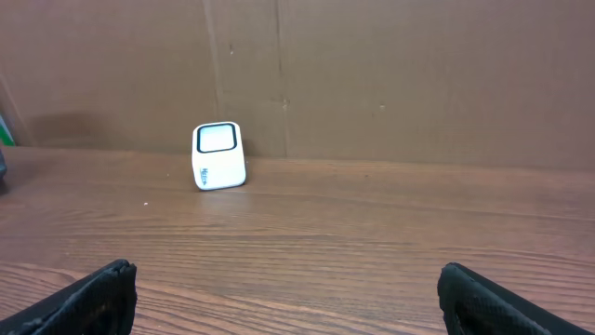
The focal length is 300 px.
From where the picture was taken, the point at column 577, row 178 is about 51.3 centimeters away.
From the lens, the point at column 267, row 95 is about 61.6 centimeters away.
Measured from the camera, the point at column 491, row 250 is 36.2 centimeters away.
